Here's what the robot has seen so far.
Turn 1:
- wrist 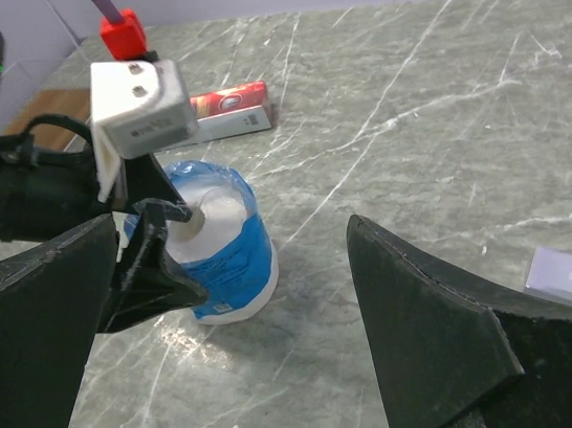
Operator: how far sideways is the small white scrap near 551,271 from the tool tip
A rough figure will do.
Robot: right by 23 cm
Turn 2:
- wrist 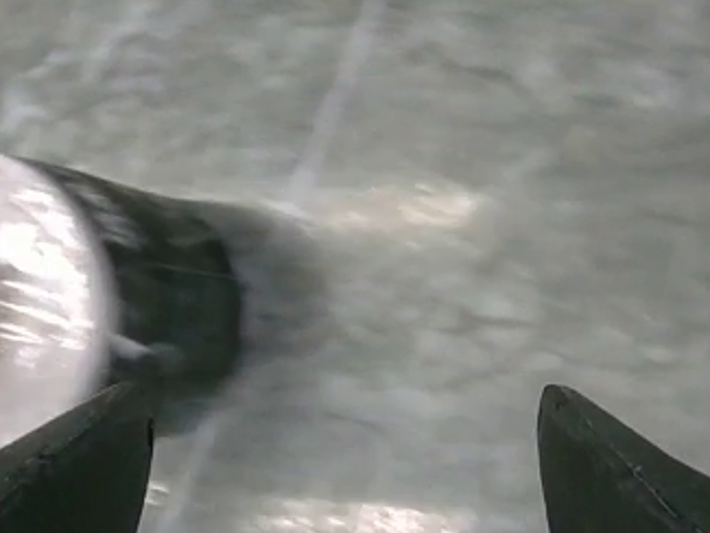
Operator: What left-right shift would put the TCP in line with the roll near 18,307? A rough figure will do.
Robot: left by 10 cm
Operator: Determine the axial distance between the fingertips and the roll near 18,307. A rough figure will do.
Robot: approximately 8 cm
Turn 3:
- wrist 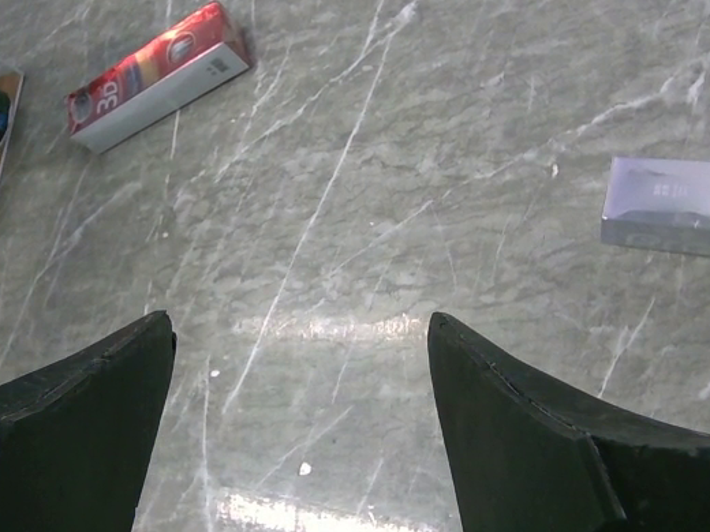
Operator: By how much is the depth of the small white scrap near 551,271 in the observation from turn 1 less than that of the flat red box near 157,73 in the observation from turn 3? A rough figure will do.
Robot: 21 cm
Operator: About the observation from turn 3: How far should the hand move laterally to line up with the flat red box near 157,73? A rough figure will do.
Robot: left by 15 cm
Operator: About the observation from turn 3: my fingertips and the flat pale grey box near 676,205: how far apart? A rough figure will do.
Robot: approximately 23 cm
